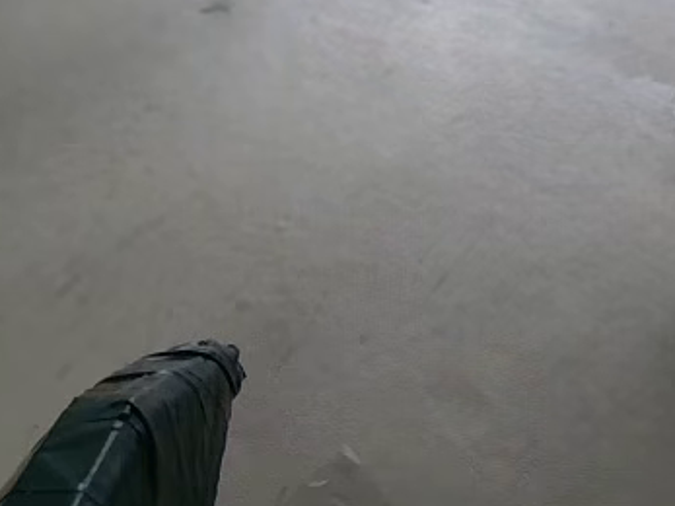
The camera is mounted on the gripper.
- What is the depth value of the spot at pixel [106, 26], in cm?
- 21.5 cm
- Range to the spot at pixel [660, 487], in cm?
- 12.9 cm
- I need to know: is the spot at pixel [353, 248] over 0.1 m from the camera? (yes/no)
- Yes
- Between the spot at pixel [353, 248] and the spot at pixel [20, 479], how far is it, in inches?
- 4.2 in
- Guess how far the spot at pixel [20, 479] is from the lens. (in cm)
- 6.6 cm
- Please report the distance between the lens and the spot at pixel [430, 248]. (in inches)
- 6.6 in
